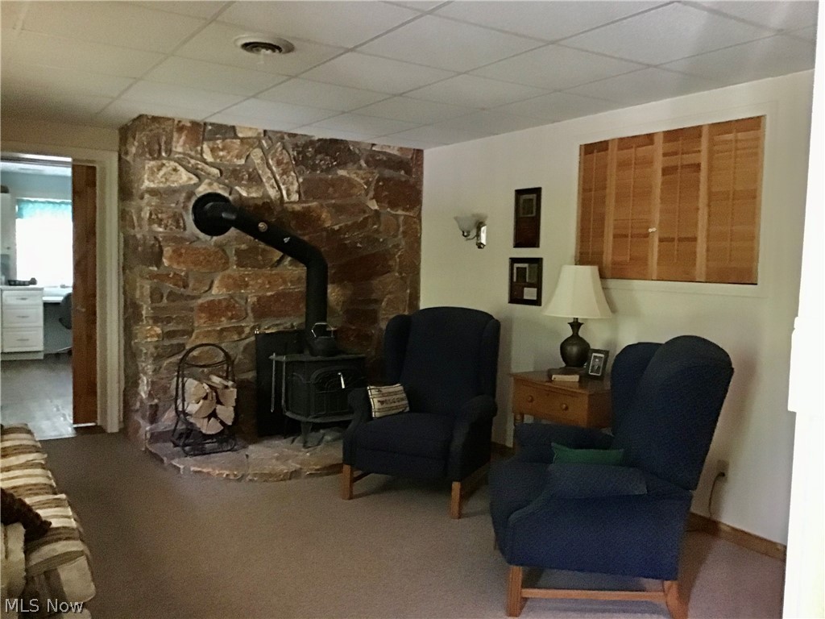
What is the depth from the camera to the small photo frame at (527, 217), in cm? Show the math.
Edges: (528, 188), (526, 248)
Physical size across the line of sight ≈ 40.3 cm
Size in the image = sqrt((528 - 526)^2 + (248 - 188)^2) = 60 px
Focal length ≈ 740 px
Depth = focal length * physical size / size in the image = 740 * 40.3 / 60 = 497.0 cm
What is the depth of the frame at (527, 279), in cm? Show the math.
Edges: (526, 257), (526, 305)
Physical size across the line of sight ≈ 32.1 cm
Size in the image = 305 - 257 = 48 px
Depth = focal length * physical size / size in the image = 740 * 32.1 / 48 = 494.9 cm
